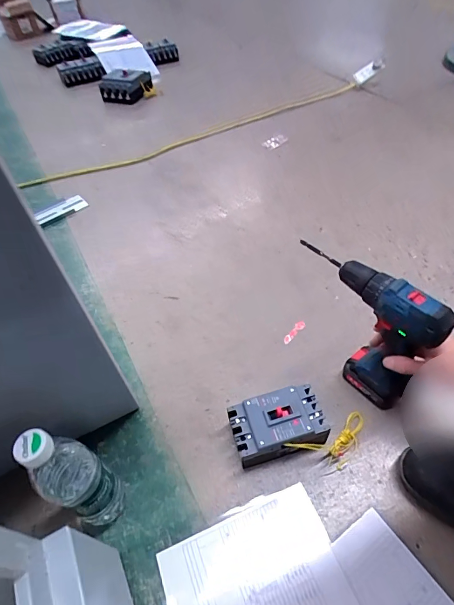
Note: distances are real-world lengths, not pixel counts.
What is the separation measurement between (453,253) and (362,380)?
38.8cm

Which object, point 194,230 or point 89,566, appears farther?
point 194,230

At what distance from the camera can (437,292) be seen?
71.4cm

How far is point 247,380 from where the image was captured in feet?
2.07

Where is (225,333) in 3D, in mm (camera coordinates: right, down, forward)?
(-3, 59, 694)

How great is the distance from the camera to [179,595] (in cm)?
45.6

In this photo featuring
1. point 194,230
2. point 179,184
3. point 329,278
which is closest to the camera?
point 329,278

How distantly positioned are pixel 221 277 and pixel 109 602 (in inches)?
22.27

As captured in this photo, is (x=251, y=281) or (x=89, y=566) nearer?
(x=89, y=566)

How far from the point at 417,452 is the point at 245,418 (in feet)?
0.78

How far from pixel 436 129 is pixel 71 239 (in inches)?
49.56

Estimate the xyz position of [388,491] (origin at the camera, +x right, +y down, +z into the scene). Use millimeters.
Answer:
(221, 258, 507)

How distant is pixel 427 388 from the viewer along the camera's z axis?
0.57m

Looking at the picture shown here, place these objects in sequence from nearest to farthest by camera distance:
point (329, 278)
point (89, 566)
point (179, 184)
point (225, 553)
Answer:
point (89, 566)
point (225, 553)
point (329, 278)
point (179, 184)

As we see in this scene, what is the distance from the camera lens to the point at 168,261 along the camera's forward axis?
2.737ft

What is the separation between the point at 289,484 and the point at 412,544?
0.539ft

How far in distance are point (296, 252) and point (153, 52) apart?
128.0cm

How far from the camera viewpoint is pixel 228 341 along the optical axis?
684mm

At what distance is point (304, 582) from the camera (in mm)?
451

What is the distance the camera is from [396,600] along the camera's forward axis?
436 mm

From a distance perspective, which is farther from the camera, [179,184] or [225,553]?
[179,184]

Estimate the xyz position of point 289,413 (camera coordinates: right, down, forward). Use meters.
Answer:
(0.089, 0.156, 0.524)

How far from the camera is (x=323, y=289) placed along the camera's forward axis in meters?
0.75
